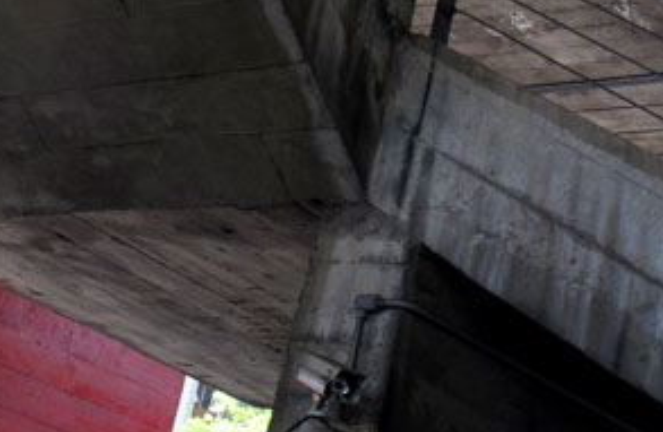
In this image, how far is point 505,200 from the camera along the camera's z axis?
517cm

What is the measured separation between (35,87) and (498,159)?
189cm

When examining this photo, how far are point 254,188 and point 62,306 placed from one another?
265cm

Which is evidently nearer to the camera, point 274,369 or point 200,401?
point 274,369

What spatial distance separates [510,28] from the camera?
9285 mm

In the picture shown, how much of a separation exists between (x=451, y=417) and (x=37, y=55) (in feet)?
7.09

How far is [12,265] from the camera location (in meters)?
6.69

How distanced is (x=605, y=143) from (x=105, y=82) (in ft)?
6.60

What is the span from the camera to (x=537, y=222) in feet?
16.8

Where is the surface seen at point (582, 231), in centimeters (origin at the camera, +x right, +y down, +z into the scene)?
(100, 6, 509)

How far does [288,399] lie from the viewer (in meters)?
5.07

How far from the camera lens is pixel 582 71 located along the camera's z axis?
961cm

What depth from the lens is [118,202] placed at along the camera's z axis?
553cm

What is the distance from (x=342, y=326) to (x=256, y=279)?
122cm

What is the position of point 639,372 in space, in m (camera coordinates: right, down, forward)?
(1.17, 0.59, 4.91)

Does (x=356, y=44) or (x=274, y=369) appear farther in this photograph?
(x=274, y=369)

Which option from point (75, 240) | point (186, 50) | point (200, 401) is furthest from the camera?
point (200, 401)

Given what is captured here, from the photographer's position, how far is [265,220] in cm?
542

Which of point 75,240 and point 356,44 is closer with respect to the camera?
point 356,44

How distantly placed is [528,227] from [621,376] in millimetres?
679

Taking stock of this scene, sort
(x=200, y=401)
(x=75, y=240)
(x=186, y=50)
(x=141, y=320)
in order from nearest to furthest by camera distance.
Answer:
(x=186, y=50)
(x=75, y=240)
(x=141, y=320)
(x=200, y=401)

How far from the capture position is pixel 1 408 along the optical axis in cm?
838

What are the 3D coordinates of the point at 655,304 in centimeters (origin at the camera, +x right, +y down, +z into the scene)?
(125, 34, 496)
